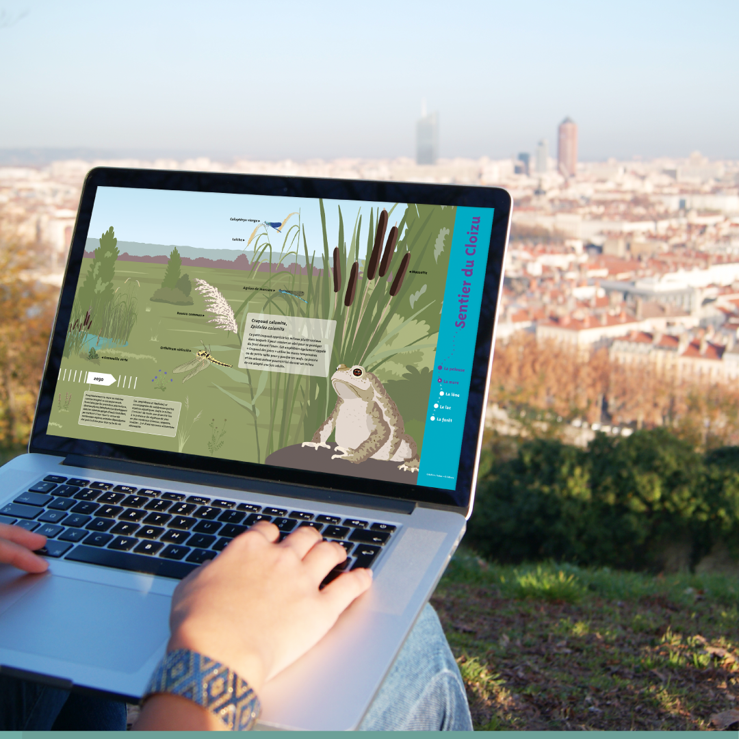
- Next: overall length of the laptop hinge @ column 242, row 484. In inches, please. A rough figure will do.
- approx. 11 inches
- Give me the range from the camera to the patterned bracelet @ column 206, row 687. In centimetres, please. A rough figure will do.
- approx. 55 centimetres
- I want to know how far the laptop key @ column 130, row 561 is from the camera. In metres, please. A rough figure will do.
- approx. 0.69 metres
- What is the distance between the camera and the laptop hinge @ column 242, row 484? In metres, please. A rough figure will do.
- approx. 0.79 metres
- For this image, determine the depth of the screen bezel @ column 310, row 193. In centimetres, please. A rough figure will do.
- approx. 82 centimetres
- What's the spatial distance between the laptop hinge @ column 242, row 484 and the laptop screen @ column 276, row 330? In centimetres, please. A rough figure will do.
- approx. 12 centimetres
